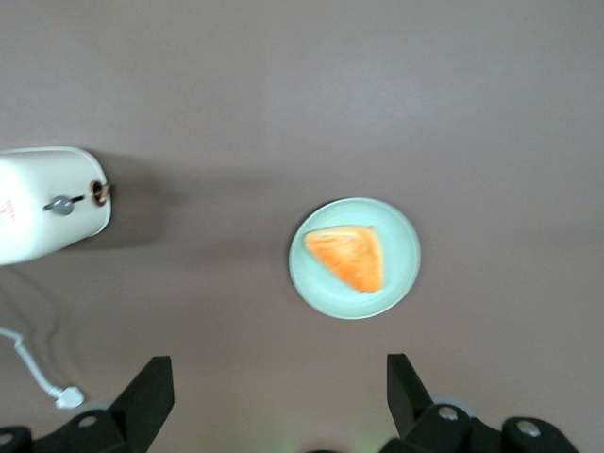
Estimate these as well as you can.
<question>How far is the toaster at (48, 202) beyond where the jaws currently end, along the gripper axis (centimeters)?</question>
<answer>27.9 cm.</answer>
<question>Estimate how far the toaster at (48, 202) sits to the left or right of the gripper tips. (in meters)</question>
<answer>My estimate is 0.297 m left.</answer>
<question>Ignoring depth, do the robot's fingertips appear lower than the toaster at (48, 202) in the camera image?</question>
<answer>Yes.</answer>
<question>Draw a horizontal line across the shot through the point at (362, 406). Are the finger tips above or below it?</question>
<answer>The finger tips appear above the point at (362, 406) in the shot.</answer>
